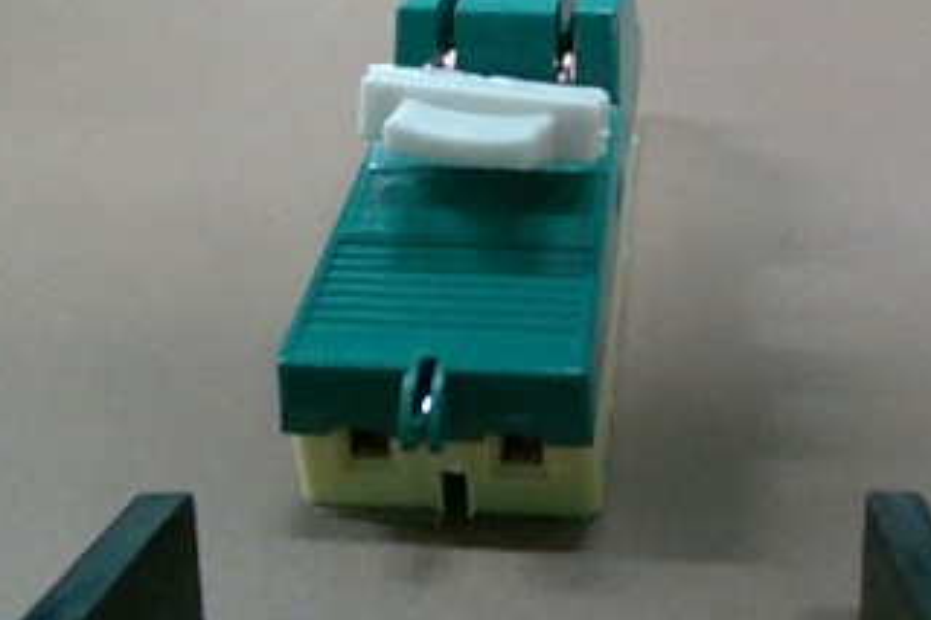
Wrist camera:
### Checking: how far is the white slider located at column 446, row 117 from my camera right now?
17.1 cm.

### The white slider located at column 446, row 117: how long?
3.8 cm.

